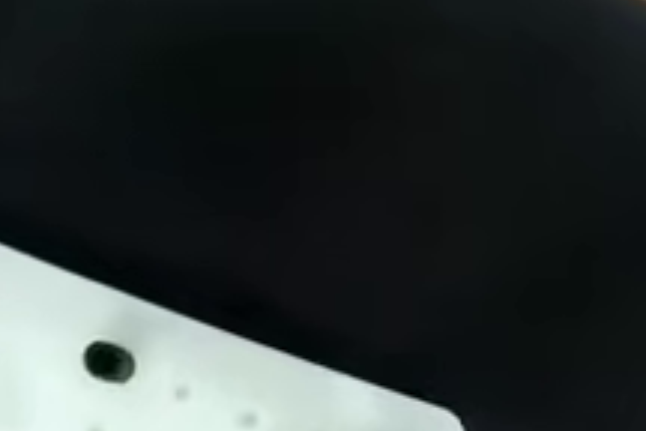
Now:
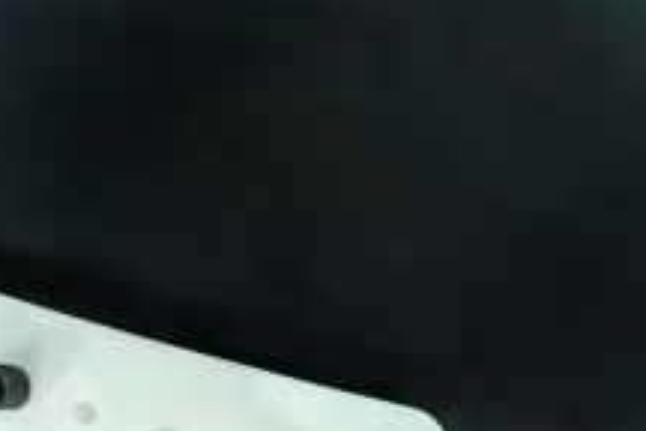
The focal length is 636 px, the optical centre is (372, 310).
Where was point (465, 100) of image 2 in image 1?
[502, 166]
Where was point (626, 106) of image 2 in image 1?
[633, 179]
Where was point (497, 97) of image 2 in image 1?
[529, 165]
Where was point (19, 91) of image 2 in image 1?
[134, 120]
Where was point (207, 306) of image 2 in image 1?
[287, 315]
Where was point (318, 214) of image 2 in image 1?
[380, 249]
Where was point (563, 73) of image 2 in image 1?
[584, 148]
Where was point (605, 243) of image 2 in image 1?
[605, 291]
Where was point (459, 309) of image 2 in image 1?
[484, 334]
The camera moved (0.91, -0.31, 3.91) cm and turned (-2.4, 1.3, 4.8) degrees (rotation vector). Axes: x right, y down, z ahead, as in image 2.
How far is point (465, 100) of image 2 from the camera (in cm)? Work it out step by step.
Match in image 1: (502, 166)
Lens distortion: too large to triangulate
Estimated depth: about 15.8 cm
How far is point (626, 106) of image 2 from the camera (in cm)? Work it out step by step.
Match in image 1: (633, 179)
Lens distortion: too large to triangulate
Estimated depth: about 16.4 cm
